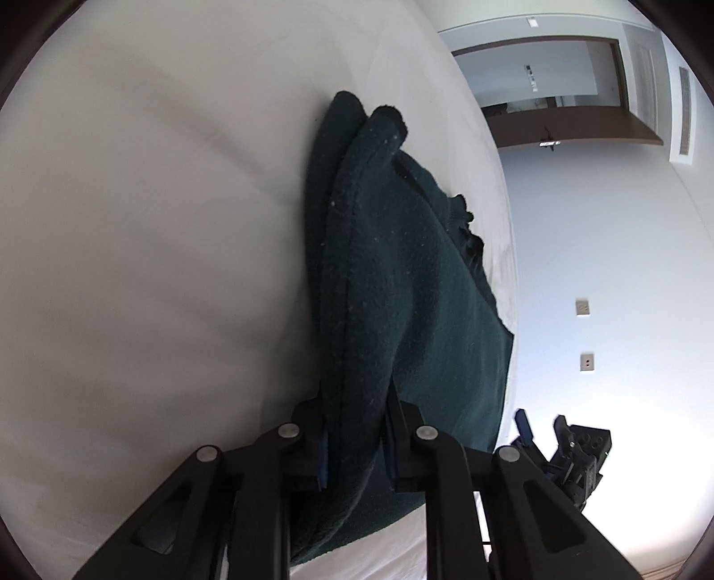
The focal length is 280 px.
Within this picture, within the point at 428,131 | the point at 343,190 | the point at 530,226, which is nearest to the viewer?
the point at 343,190

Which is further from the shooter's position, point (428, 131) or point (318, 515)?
point (428, 131)

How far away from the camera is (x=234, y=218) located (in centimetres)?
8.2

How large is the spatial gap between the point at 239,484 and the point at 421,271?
6.09 inches

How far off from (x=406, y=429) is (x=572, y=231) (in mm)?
1974

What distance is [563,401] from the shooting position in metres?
1.140

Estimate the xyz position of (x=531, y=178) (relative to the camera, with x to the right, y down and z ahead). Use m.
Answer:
(1.335, -1.000, 1.638)

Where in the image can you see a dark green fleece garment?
[402, 289]

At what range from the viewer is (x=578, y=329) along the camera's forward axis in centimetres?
120.5

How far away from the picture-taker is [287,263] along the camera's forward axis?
0.101 m

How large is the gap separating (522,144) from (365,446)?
7.746 feet

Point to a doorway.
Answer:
[557, 89]

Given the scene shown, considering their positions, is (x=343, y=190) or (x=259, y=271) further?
(x=343, y=190)

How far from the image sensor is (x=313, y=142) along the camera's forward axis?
114 millimetres

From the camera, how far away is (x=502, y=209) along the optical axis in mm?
732

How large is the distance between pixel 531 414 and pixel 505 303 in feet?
3.652

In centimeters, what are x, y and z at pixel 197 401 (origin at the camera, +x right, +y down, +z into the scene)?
(-4.8, 2.8, 6.9)

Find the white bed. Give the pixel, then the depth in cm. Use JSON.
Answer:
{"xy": [156, 223], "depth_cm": 6.0}

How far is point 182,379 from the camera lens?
0.066 m

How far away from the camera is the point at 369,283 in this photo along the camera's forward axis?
112 millimetres
